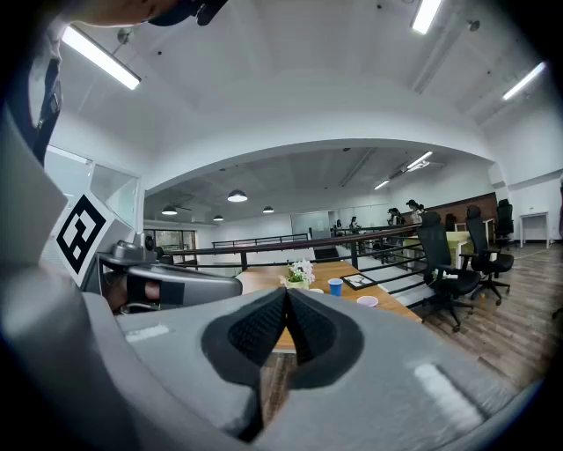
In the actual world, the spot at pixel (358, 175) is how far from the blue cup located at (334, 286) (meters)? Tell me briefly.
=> That's roughly 5.87 metres.
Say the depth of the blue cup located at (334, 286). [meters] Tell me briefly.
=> 0.61 metres or so.
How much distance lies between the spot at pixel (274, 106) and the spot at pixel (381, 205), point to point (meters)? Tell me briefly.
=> Best guess: 6.24 metres.
